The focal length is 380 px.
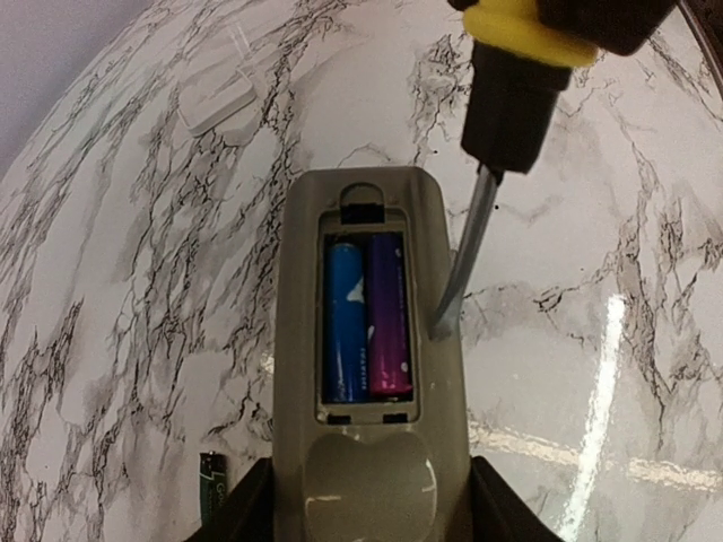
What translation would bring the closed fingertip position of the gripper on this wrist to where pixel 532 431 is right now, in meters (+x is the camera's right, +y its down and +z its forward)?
(0.061, 0.005, 0.036)

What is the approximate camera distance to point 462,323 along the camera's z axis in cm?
15.1

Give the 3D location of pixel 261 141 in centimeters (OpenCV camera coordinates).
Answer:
(-6.5, -8.4, 21.7)

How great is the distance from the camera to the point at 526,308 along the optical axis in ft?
0.49

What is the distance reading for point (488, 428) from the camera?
13.3cm

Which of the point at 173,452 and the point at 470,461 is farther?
the point at 173,452

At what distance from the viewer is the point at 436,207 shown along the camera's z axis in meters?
0.11

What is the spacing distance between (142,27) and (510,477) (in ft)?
1.98

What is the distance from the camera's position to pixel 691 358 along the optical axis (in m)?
0.12

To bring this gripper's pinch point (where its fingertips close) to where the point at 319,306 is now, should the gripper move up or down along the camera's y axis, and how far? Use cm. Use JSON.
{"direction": "up", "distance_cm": 4.6}

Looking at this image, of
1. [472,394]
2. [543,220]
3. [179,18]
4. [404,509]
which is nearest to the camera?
[404,509]

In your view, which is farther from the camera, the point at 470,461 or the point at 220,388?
the point at 220,388

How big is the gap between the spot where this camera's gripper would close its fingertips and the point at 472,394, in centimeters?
6.1

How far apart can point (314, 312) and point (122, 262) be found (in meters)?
0.18

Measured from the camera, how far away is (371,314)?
9.4 centimetres

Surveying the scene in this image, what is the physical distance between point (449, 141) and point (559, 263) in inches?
3.38

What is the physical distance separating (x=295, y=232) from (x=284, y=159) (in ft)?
0.40

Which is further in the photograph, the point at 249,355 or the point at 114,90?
the point at 114,90

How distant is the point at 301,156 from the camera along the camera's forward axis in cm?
20.4

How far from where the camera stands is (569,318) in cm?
14.3

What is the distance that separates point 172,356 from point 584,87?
282 mm

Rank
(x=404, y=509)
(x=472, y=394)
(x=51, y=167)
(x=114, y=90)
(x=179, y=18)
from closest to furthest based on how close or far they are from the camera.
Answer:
(x=404, y=509) < (x=472, y=394) < (x=51, y=167) < (x=114, y=90) < (x=179, y=18)

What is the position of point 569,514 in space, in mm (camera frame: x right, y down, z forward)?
(76, 89, 112)

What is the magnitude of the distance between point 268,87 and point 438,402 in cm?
24.2

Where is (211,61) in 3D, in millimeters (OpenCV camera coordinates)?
(-137, -190, 277)

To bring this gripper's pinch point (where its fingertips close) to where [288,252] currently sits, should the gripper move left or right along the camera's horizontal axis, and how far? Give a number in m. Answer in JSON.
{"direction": "left", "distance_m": 0.022}

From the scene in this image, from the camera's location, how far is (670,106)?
0.579ft
